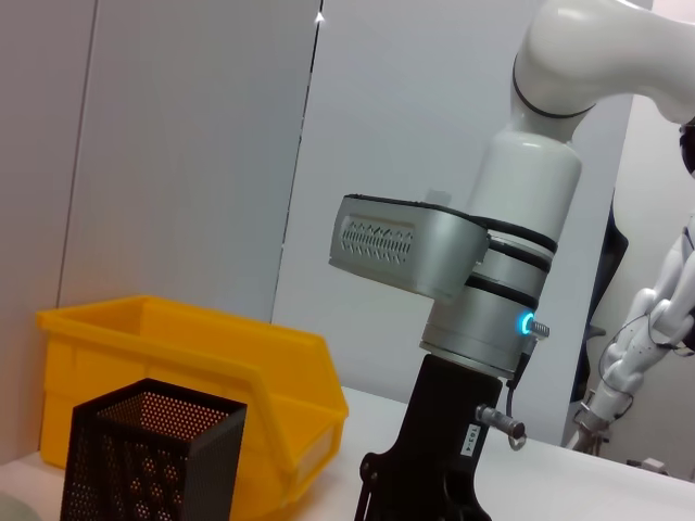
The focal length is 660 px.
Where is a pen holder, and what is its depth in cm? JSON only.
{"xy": [153, 457], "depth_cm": 34.4}
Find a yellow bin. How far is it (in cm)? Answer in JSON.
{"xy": [186, 359], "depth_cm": 46.3}
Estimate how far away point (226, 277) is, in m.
0.775
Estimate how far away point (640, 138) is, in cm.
253.2
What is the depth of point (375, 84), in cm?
85.7
